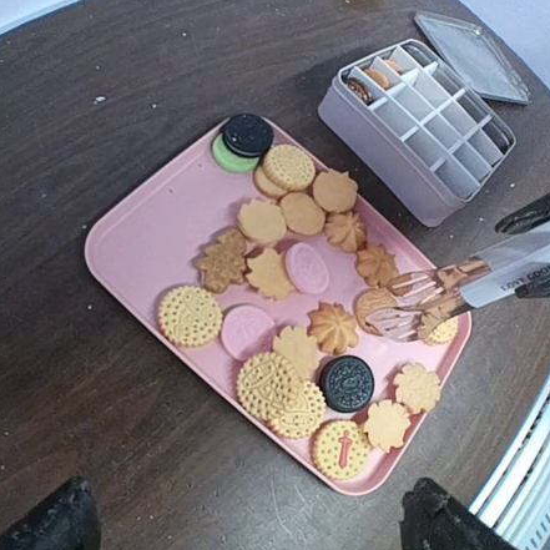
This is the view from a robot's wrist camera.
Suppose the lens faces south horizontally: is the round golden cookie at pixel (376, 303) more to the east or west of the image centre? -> west
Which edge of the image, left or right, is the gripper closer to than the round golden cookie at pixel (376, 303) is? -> left
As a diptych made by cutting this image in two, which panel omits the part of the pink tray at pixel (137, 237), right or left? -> right
